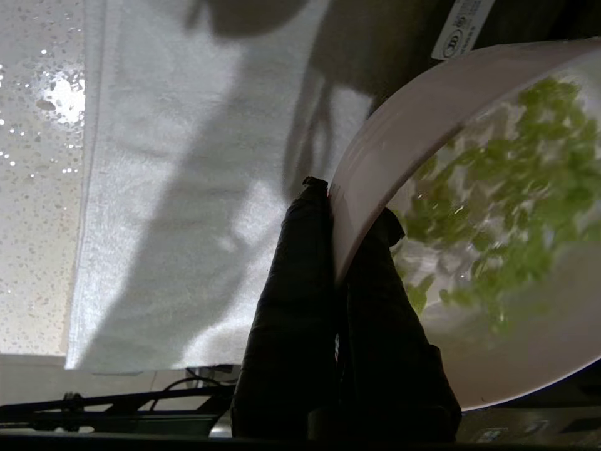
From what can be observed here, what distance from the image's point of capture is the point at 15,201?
11.02 inches

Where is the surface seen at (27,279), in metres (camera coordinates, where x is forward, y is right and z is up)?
(0.312, -0.215, -0.043)

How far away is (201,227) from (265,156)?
0.08 metres

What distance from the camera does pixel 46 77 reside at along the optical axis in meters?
0.25

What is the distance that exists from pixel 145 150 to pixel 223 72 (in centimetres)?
8.0

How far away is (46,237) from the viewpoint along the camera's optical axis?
0.30 metres

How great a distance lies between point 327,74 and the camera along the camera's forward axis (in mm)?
313

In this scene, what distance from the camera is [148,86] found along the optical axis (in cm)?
27.5

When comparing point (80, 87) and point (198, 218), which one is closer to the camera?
point (80, 87)

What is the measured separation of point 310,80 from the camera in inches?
12.26

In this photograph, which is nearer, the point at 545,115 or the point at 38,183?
the point at 545,115

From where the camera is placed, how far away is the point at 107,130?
0.918ft

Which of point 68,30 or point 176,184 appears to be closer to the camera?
point 68,30

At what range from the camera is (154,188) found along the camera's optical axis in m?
0.31

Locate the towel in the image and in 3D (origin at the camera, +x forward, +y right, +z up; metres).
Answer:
[176,188], at (0.319, -0.098, 0.029)

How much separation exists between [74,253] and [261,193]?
0.16 meters

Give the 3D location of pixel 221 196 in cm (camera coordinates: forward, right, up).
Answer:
(33.6, -6.6, 2.4)

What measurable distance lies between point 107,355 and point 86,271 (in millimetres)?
100
